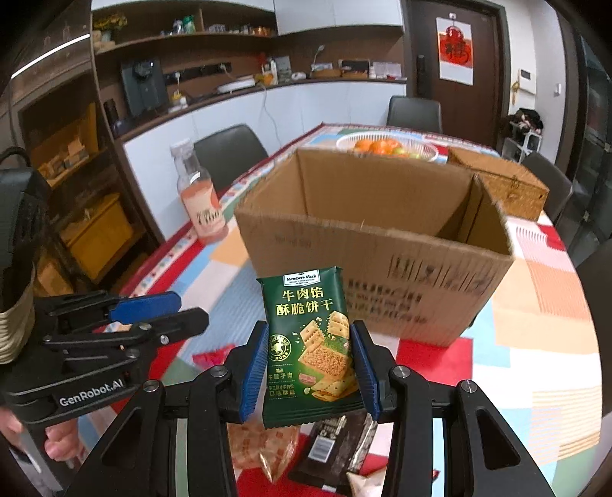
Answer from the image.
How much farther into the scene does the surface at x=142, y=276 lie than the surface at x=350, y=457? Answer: 21.4 cm.
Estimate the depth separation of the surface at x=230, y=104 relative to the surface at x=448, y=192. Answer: 80.1 cm.
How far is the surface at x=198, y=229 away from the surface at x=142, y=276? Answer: 14.5 cm.
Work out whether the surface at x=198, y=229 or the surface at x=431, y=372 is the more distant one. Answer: The surface at x=198, y=229.
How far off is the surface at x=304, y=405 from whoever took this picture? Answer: 9.5 cm.
